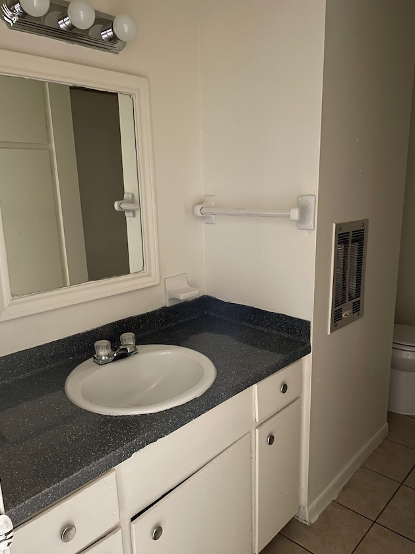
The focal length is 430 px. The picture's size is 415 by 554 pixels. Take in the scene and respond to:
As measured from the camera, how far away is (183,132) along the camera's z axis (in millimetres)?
1657

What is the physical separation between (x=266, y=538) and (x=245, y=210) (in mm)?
1154

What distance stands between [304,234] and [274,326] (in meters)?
0.37

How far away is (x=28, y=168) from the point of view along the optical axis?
1261 millimetres

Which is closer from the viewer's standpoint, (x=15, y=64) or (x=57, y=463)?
(x=57, y=463)

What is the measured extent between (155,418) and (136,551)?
32 centimetres

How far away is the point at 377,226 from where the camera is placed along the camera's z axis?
5.83 feet

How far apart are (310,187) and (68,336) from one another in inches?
36.7

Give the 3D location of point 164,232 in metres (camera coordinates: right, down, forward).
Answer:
(-0.16, -0.17, 1.65)

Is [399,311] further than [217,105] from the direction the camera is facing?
Yes

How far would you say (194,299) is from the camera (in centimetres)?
181

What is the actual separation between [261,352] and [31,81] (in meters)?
1.08

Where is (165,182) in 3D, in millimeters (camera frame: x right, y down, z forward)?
(-160, -357, 1624)

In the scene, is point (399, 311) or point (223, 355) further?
point (399, 311)

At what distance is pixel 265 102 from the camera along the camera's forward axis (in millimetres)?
1494

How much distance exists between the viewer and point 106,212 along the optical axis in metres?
1.48

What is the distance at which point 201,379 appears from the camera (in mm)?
1226

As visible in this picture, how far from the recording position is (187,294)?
1.66 metres

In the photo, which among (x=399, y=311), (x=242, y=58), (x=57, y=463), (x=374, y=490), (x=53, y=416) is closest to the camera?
(x=57, y=463)

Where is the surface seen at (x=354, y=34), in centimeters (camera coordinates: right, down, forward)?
(49, -81, 143)

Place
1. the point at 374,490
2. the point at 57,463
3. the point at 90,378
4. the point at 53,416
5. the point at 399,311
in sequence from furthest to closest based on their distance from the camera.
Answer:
the point at 399,311 → the point at 374,490 → the point at 90,378 → the point at 53,416 → the point at 57,463

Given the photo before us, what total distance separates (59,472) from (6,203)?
749 millimetres

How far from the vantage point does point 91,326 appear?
57.8 inches
